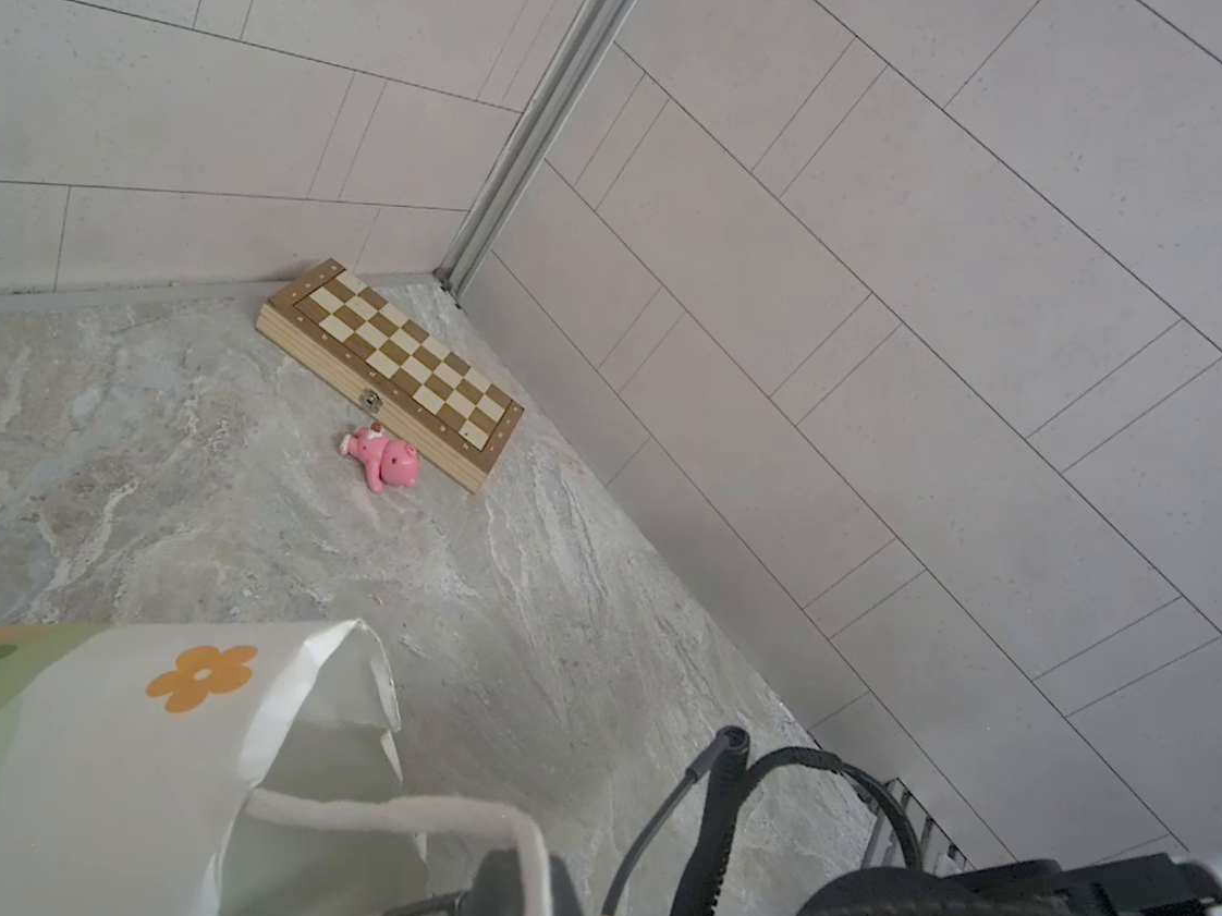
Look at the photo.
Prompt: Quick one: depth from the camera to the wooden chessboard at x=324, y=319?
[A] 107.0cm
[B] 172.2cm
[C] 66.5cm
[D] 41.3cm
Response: [C] 66.5cm

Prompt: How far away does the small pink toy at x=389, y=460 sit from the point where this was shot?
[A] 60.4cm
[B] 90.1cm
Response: [A] 60.4cm

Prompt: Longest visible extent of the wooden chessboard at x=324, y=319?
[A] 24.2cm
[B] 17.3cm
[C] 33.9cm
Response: [A] 24.2cm

